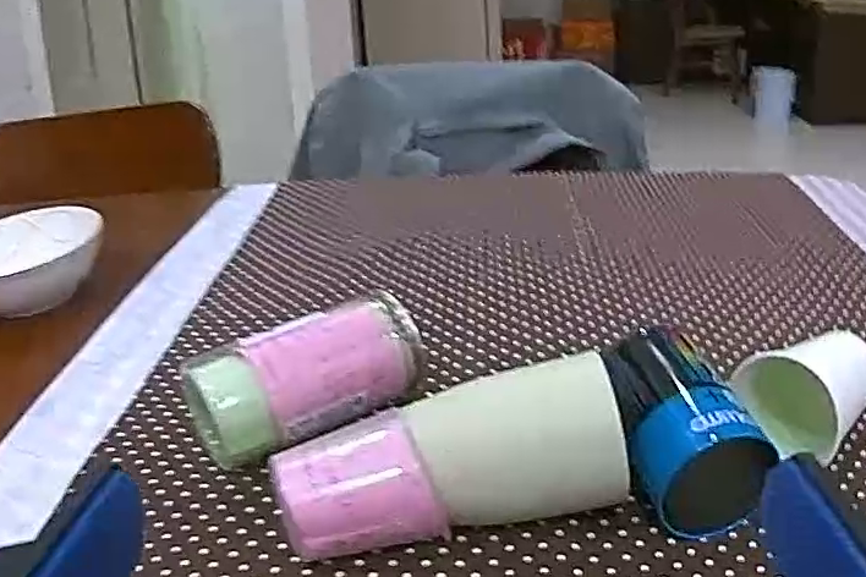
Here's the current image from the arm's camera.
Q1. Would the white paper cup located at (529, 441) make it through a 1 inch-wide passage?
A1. No

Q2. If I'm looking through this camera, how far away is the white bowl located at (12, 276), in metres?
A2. 0.555

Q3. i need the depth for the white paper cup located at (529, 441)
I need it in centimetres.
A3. 32.9

